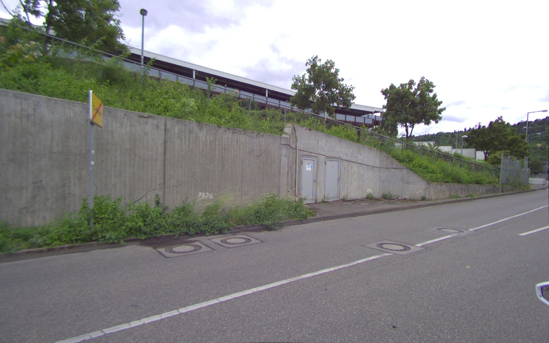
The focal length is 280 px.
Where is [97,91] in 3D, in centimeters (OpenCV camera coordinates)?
(-526, -233, 827)

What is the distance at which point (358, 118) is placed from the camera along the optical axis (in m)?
58.9

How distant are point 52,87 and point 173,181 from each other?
12.1ft

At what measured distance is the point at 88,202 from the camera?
596 cm

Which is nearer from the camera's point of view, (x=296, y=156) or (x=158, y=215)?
(x=158, y=215)

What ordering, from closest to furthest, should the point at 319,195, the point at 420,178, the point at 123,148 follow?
1. the point at 123,148
2. the point at 319,195
3. the point at 420,178

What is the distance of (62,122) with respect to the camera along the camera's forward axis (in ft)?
21.0

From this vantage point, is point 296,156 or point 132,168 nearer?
point 132,168

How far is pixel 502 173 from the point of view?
2513 cm

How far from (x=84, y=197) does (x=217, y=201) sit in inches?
124

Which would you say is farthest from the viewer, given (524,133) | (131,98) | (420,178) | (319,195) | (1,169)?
(524,133)

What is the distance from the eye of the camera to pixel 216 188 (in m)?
8.71

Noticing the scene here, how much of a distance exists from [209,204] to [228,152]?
6.69ft

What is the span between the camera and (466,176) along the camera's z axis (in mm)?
20463

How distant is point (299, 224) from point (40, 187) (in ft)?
21.6

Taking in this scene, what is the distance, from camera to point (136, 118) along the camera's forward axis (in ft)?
24.0

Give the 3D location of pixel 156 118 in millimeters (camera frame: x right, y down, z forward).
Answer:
(-3251, -1436, 7608)

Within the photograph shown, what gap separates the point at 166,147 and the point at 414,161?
13.8 metres

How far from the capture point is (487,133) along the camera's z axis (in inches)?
1259

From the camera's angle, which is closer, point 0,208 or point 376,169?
point 0,208

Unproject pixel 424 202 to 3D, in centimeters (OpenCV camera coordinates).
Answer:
(741, 140, 1412)

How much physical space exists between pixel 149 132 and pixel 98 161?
4.50ft

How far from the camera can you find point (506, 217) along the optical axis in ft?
33.7
